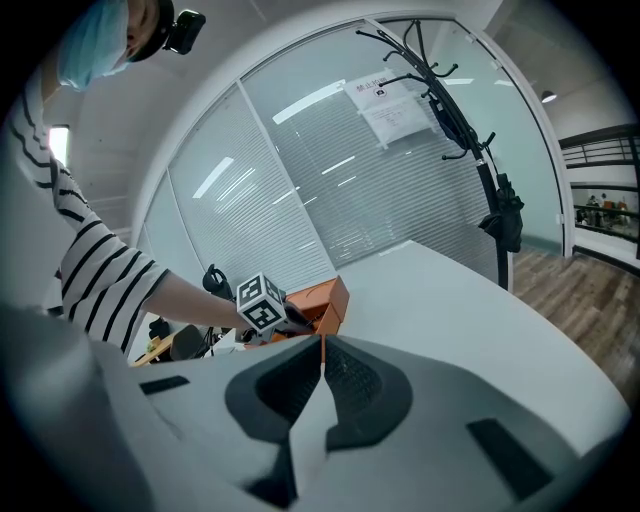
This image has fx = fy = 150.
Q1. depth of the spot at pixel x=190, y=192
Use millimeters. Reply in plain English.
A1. The spot at pixel x=190, y=192 appears at a camera distance of 999 millimeters.

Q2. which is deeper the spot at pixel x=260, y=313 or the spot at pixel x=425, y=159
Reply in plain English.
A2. From the camera's viewpoint, the farther of the spot at pixel x=260, y=313 and the spot at pixel x=425, y=159 is the spot at pixel x=425, y=159.

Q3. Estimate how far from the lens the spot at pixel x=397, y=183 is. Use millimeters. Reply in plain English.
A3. The spot at pixel x=397, y=183 sits 680 millimeters from the camera.

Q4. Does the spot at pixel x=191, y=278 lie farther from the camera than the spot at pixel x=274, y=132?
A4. yes

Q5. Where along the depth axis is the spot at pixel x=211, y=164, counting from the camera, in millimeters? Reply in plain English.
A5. From where the picture was taken, the spot at pixel x=211, y=164 is about 883 millimeters away.

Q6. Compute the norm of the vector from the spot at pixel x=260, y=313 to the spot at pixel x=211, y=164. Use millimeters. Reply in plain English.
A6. The vector from the spot at pixel x=260, y=313 to the spot at pixel x=211, y=164 has a length of 1261 millimeters.

